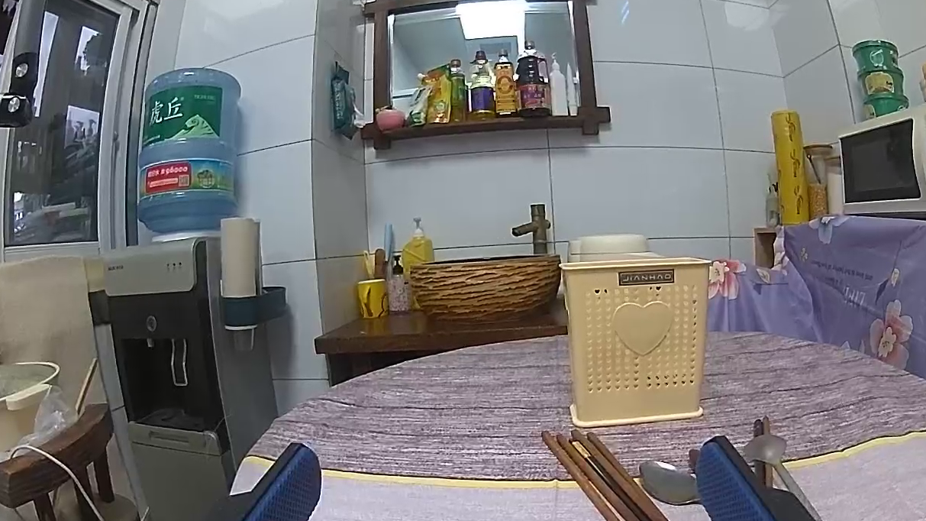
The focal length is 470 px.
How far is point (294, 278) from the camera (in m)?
1.061
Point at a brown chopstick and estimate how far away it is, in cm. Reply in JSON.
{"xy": [572, 461], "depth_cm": 35.8}
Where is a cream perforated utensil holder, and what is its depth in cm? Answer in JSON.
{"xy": [636, 326], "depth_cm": 41.7}
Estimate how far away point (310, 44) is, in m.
0.979
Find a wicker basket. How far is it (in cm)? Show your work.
Position in the image: (508, 285)
Edge pixels: (484, 259), (488, 319)
Size in the image = √((488 - 484)² + (319 - 259)²) = 60 px
Physical size ≈ 13.5 cm
Depth = focal length · physical size / size in the image = 470 · 13.5 / 60 = 105.8 cm
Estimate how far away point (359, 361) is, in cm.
104.1
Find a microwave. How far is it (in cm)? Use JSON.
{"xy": [898, 157], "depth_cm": 75.8}
